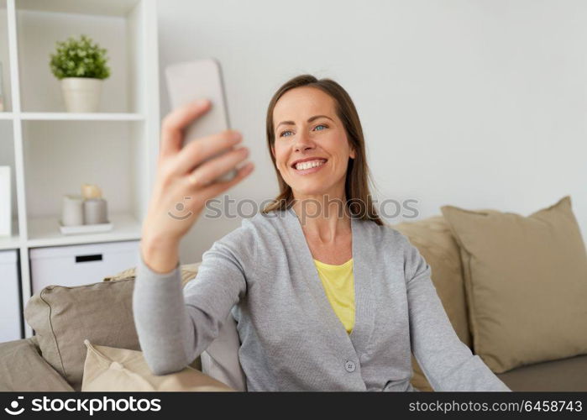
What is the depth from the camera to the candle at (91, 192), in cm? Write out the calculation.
Edge pixels: (81, 191), (101, 191)
Actual span across the line of sight ~ 7.4 cm
Apparent span = 101 - 81 = 20 px
Focal length ~ 600 px
Depth = focal length * actual span / apparent span = 600 * 7.4 / 20 = 222.0 cm
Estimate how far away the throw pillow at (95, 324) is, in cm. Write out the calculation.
Edge pixels: (24, 315), (132, 300)
Actual span across the line of sight ~ 23.5 cm
Apparent span = sqrt((132 - 24)**2 + (315 - 300)**2) = 109 px
Depth = focal length * actual span / apparent span = 600 * 23.5 / 109 = 129.4 cm
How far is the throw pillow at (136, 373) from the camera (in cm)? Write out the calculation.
Edge pixels: (82, 381), (234, 390)
Actual span across the line of sight ~ 27.4 cm
Apparent span = sqrt((234 - 82)**2 + (390 - 381)**2) = 152 px
Depth = focal length * actual span / apparent span = 600 * 27.4 / 152 = 108.2 cm
